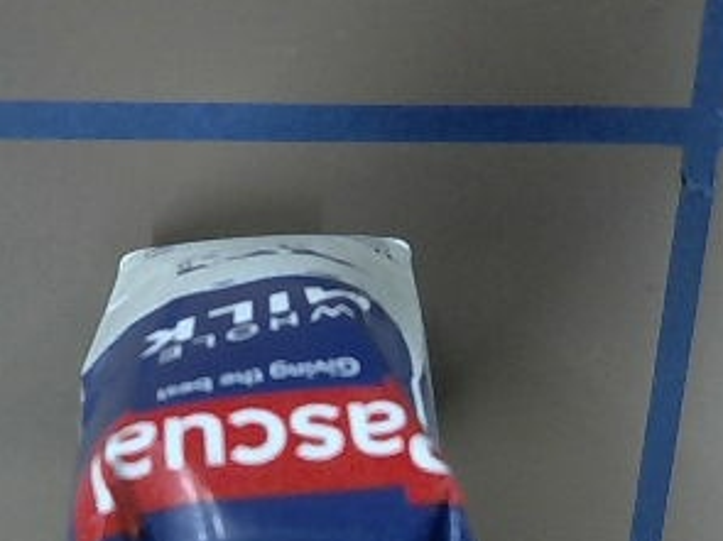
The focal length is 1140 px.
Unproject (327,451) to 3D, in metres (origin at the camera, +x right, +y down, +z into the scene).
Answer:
(-0.004, 0.022, 0.140)

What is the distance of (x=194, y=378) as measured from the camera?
0.153m

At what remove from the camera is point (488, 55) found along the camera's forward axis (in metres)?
0.317

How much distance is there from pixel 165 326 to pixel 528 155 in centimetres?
17.2

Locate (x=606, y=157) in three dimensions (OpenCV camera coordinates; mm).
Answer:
(66, -30, 329)

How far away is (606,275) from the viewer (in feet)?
1.107

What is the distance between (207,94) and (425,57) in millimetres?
59

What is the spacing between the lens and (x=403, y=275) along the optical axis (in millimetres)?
253

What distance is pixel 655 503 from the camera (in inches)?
14.06

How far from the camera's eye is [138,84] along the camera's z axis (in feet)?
0.986

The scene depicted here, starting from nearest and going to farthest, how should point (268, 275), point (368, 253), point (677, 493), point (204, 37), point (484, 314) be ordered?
point (268, 275)
point (368, 253)
point (204, 37)
point (484, 314)
point (677, 493)

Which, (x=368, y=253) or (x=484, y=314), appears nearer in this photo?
(x=368, y=253)

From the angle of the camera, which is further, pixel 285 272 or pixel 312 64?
pixel 312 64

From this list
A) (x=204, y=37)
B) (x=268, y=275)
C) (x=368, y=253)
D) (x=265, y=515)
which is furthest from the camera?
(x=204, y=37)

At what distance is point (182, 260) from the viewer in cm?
23.7

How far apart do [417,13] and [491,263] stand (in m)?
0.072

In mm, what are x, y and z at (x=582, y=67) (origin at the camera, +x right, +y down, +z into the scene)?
(58, -54, 322)

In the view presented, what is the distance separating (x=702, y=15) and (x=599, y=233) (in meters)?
0.063

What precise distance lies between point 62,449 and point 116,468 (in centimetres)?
18.8

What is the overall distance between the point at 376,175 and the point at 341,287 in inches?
5.42

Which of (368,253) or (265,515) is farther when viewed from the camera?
(368,253)

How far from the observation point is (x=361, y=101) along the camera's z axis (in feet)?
1.026

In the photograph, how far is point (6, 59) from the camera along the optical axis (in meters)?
0.293
